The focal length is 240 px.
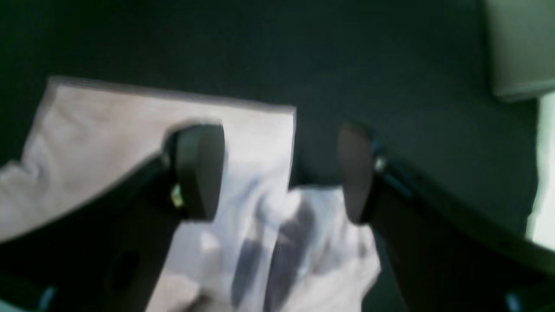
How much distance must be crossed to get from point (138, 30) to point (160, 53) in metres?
0.021

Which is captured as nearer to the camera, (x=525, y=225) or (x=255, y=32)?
(x=255, y=32)

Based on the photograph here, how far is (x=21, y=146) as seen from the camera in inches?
6.13

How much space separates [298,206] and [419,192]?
0.442 ft

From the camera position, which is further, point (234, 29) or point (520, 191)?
point (520, 191)

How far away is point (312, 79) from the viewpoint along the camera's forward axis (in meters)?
0.196

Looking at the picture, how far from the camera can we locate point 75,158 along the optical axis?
0.534 ft

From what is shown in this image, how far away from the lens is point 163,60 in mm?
172

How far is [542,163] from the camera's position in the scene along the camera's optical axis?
250mm

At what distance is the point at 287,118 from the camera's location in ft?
0.632

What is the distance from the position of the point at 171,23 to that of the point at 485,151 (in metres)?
0.305

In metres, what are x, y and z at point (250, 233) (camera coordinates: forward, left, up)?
(0.187, 0.022, -0.061)

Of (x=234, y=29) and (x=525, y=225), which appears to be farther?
(x=525, y=225)

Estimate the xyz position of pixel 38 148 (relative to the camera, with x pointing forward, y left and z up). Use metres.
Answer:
(0.158, 0.161, 0.005)

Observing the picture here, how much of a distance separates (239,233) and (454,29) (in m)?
0.268

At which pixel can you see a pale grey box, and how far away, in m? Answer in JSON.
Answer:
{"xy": [516, 47], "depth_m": 0.216}

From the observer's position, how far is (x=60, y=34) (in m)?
0.158

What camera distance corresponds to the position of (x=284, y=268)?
187 mm
